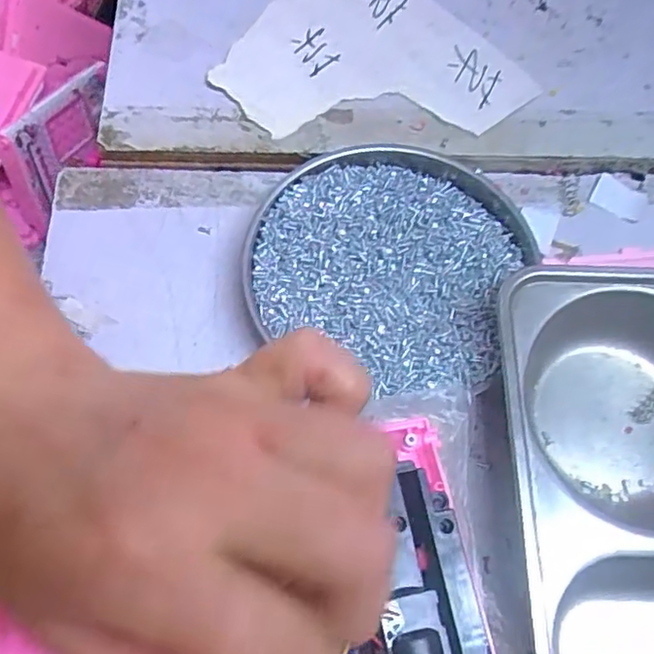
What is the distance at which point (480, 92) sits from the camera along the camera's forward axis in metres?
0.36

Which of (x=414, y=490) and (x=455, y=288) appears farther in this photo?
(x=455, y=288)

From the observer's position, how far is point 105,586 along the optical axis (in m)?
0.14

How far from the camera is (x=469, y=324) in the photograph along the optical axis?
28.8 cm

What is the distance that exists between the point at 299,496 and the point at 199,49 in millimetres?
298

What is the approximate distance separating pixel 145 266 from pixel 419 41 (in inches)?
8.20

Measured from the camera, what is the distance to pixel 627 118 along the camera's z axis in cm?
35.9

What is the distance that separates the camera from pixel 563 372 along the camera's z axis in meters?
0.29

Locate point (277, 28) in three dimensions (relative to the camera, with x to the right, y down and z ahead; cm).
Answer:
(-2.8, -17.2, 36.7)

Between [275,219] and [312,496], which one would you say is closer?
[312,496]

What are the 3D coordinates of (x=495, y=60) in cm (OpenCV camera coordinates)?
(9.7, -15.4, 36.7)

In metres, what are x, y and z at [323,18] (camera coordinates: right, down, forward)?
(-0.002, -0.181, 0.373)

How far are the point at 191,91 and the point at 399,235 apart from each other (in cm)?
14.1

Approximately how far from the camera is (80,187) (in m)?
0.33

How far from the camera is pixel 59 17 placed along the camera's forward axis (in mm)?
713

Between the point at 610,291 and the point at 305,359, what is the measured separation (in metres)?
0.16

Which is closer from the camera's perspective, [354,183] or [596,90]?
[354,183]

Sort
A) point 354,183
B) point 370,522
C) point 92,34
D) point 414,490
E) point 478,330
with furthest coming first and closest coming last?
1. point 92,34
2. point 354,183
3. point 478,330
4. point 414,490
5. point 370,522

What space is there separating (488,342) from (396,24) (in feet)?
0.70

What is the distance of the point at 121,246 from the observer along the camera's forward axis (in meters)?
0.32

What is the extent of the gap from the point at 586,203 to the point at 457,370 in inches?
5.43

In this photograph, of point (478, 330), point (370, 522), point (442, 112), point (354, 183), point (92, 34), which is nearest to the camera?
point (370, 522)

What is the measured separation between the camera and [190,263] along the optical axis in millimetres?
314
